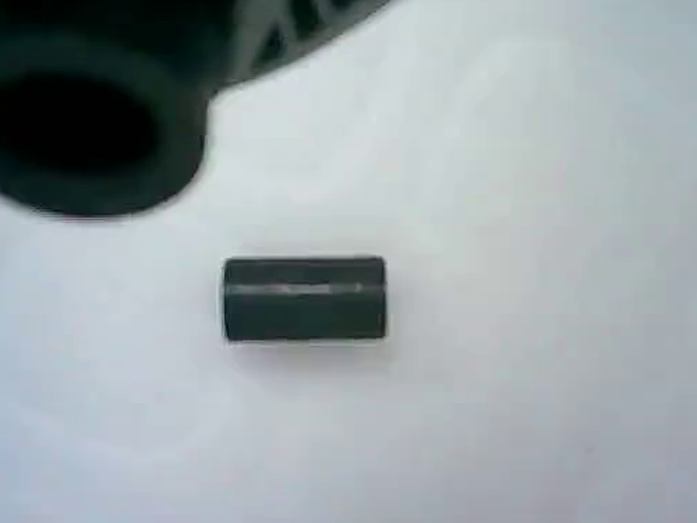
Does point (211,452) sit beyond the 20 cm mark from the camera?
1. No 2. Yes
2. Yes
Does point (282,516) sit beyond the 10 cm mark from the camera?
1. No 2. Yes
2. Yes
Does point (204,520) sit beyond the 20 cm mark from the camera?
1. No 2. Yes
2. Yes
